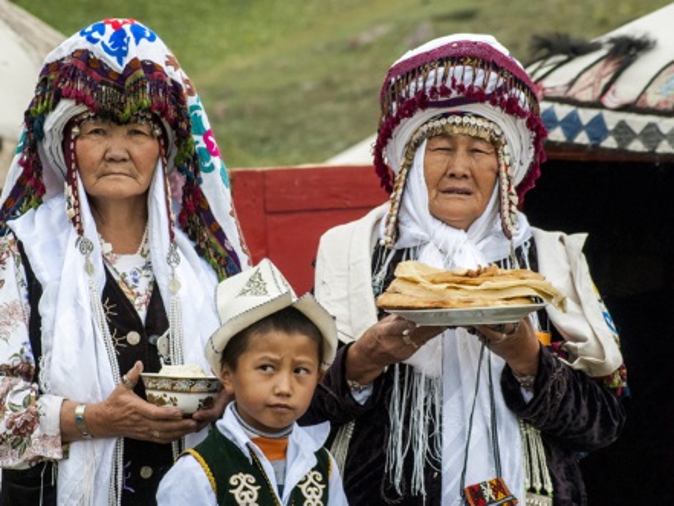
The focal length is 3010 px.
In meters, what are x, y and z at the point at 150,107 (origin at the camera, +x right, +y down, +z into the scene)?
(-0.44, -0.35, 7.17)

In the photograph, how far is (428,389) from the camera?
725 centimetres

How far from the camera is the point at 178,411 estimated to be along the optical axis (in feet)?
22.2

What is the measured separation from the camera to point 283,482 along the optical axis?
6.74m

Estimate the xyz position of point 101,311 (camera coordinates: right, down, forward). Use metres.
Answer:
(-0.55, 0.14, 7.07)

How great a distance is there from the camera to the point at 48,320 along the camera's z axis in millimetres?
7000

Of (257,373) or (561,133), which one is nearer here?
(257,373)

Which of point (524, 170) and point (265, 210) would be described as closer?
point (524, 170)

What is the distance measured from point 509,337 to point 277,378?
0.53 meters

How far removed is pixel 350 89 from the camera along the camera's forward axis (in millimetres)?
37788

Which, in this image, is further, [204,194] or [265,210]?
[265,210]

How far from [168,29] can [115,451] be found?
4216 cm

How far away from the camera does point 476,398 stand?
7170 millimetres

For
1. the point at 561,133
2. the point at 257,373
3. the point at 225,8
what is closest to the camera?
the point at 257,373

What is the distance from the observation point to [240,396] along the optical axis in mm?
6714

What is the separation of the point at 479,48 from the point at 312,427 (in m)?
1.06

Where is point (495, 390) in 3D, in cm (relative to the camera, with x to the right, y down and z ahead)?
(38, 33, 718)

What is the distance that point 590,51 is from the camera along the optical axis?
12.5 m

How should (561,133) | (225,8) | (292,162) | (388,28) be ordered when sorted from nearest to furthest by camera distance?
(561,133), (292,162), (388,28), (225,8)

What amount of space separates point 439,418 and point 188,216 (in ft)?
2.89

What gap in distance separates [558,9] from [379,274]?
1195 inches

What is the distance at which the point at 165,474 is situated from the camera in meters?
6.74

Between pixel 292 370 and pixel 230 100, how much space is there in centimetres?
3266
